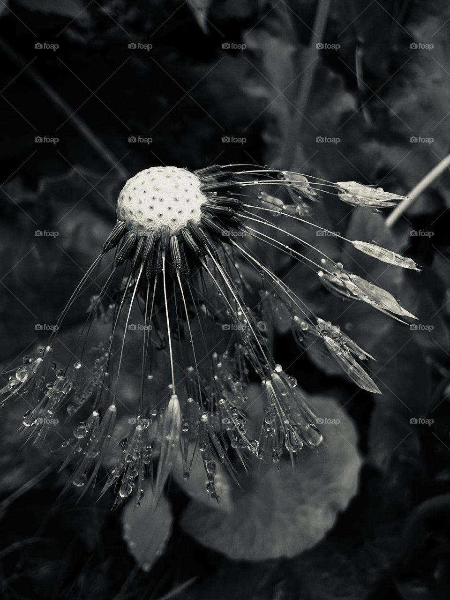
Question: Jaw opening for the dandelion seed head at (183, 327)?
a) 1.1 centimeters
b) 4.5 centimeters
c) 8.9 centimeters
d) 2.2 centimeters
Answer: b) 4.5 centimeters

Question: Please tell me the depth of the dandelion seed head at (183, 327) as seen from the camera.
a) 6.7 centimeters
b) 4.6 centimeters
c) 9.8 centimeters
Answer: c) 9.8 centimeters

